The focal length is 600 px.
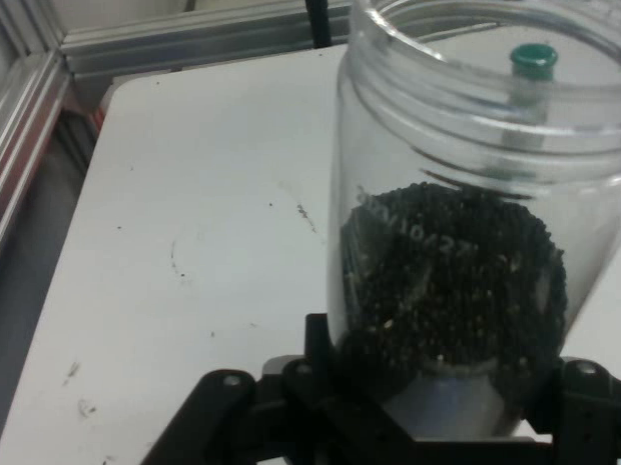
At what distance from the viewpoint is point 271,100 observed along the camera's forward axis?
657mm

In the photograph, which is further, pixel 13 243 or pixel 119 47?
pixel 119 47

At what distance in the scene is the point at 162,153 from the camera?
0.619 metres

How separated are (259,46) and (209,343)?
1.998ft

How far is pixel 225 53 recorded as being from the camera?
3.063 ft

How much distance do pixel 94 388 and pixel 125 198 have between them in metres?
0.205

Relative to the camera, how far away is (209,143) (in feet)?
2.030

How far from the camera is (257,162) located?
584mm

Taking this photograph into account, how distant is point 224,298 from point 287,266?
56mm

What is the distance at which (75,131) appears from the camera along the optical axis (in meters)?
1.011

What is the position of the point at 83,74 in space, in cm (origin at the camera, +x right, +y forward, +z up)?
(-34.9, 94.2, 24.4)

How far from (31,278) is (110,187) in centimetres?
37.3

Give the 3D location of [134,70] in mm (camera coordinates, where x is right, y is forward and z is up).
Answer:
(-271, 943, 251)

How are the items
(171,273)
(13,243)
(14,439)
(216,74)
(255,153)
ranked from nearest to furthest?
1. (14,439)
2. (171,273)
3. (255,153)
4. (216,74)
5. (13,243)

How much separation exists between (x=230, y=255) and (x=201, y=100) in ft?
0.815

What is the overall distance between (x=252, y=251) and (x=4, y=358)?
46.8 cm

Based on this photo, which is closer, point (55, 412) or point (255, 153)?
point (55, 412)

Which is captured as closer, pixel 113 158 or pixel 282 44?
pixel 113 158

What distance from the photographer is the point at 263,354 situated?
0.428m

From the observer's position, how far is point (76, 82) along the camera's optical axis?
948 millimetres

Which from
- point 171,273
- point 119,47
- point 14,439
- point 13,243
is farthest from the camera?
point 119,47

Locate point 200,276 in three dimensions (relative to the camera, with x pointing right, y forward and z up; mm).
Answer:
(-89, 491, -36)

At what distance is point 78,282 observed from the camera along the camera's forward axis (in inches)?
20.00
